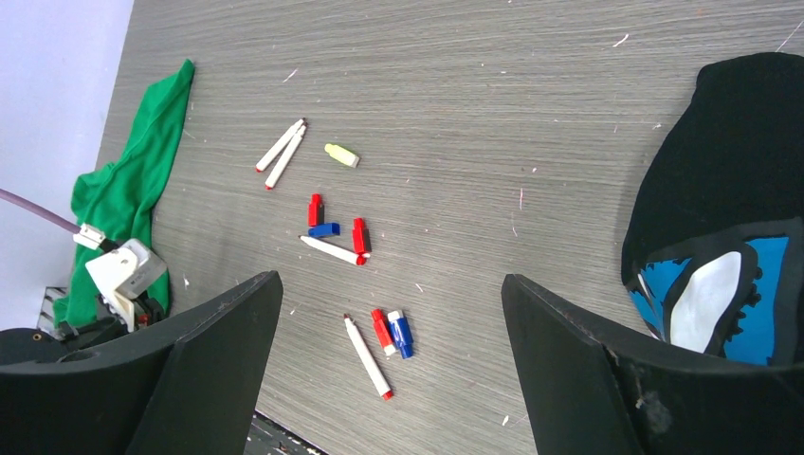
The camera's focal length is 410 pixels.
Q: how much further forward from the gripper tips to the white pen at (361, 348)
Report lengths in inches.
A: 3.0
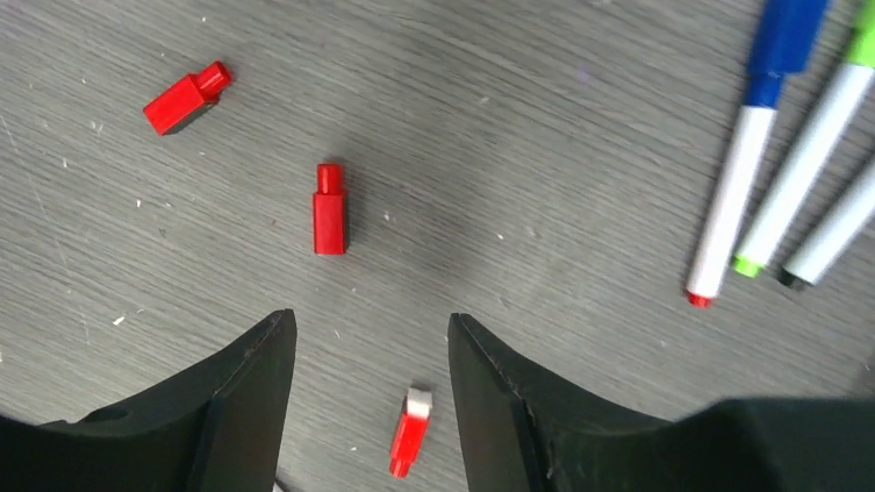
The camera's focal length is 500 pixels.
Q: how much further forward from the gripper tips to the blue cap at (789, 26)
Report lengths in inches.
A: 2.7
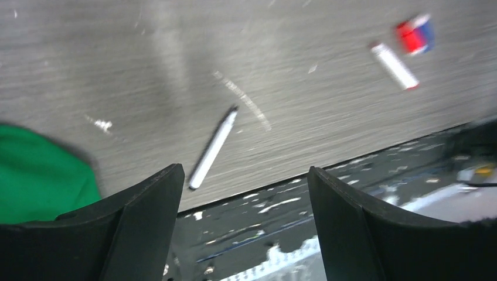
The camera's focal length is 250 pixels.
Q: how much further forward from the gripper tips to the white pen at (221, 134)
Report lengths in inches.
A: 2.8
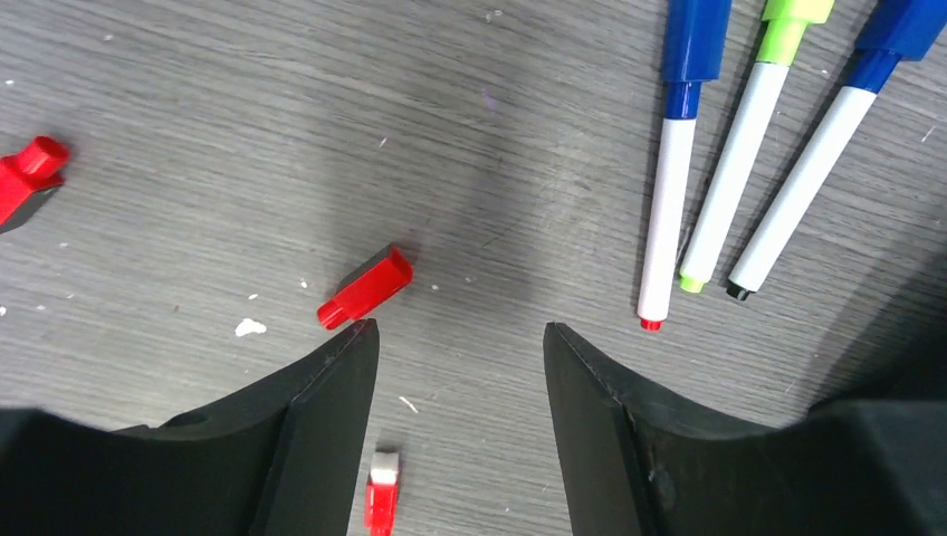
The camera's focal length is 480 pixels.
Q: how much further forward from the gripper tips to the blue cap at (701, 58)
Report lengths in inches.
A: 1.8
